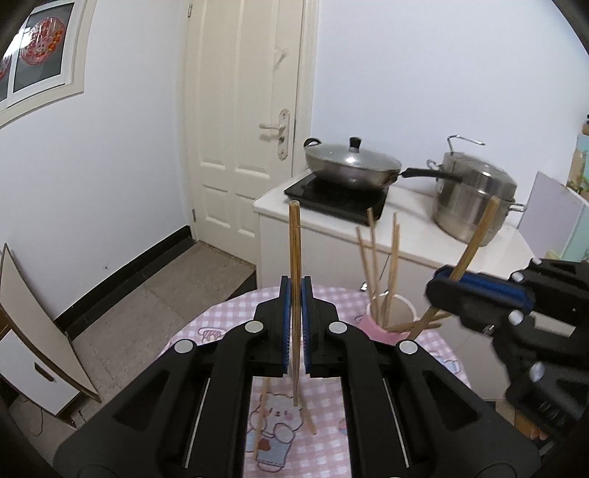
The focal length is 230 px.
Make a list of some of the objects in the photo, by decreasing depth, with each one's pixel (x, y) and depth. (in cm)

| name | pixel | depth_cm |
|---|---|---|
| white door | [242, 56] | 91.8 |
| black induction cooktop | [312, 192] | 65.3 |
| white kitchen cabinet | [330, 255] | 60.7 |
| stainless steel steamer pot | [458, 208] | 53.3 |
| pink cup | [403, 311] | 31.9 |

